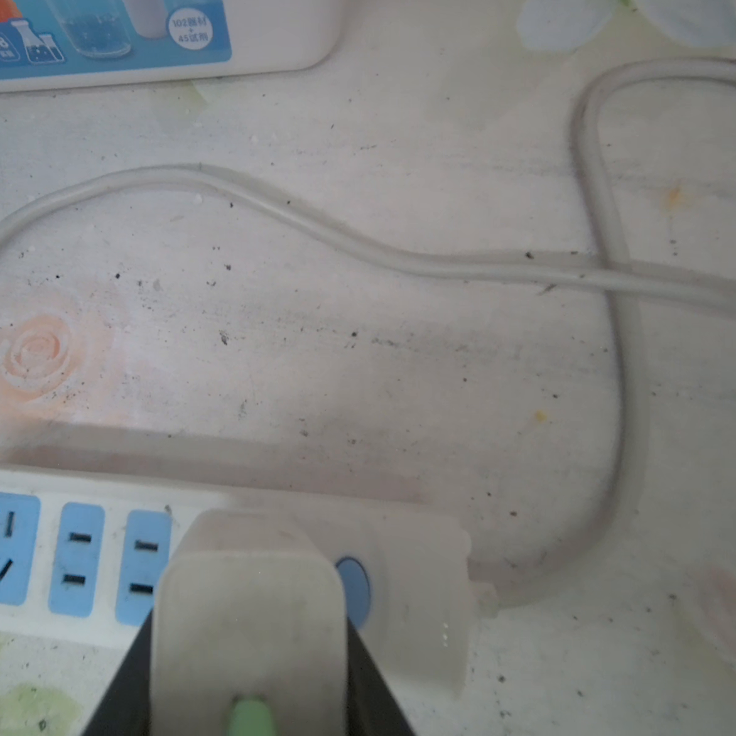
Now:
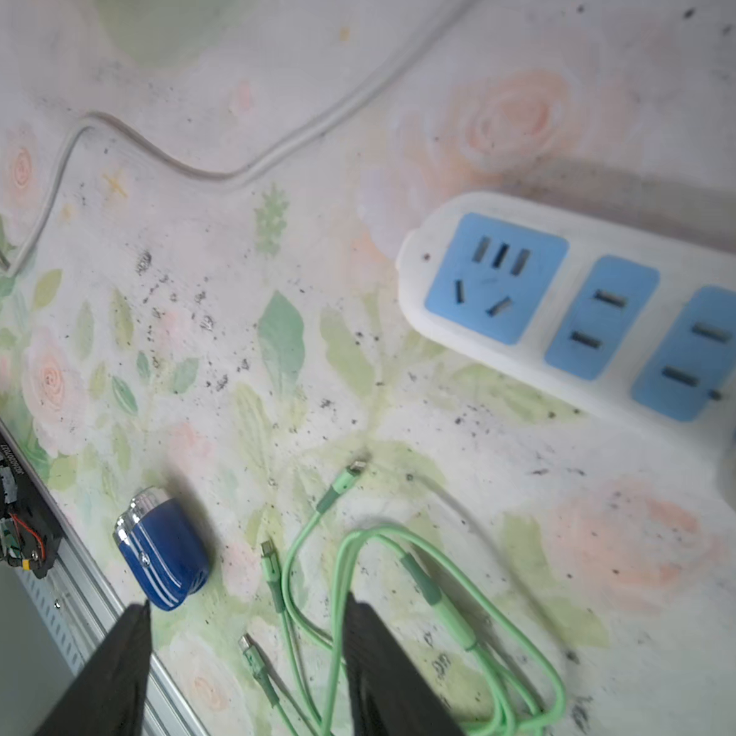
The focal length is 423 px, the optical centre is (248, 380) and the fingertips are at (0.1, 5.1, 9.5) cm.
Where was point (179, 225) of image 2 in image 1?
out of view
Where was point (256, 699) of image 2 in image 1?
out of view
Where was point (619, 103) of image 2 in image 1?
[100, 332]
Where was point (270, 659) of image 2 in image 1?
out of view
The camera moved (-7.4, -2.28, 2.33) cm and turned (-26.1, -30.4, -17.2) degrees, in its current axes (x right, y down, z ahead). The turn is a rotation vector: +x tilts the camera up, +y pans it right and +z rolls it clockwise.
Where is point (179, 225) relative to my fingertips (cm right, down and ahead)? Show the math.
Match in image 1: out of view, so can't triangulate
Estimated depth ≈ 27.6 cm
Right of the camera ≈ -4.5 cm
Down from the camera ≈ -9.4 cm
Offset = (right, down, depth) − fingertips = (-4.5, -9.4, 27.6) − (0.1, 5.1, 9.5) = (-4.6, -14.5, 18.1) cm
Is that point where the fingertips would close? no
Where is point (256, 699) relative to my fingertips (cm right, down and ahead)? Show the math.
Match in image 1: out of view, so can't triangulate
Estimated depth ≈ 27.9 cm
Right of the camera ≈ 0.6 cm
Down from the camera ≈ 19.7 cm
Offset = (right, down, depth) − fingertips = (0.6, 19.7, 27.9) − (0.1, 5.1, 9.5) = (0.5, 14.6, 18.4) cm
Is that point where the fingertips would close? no
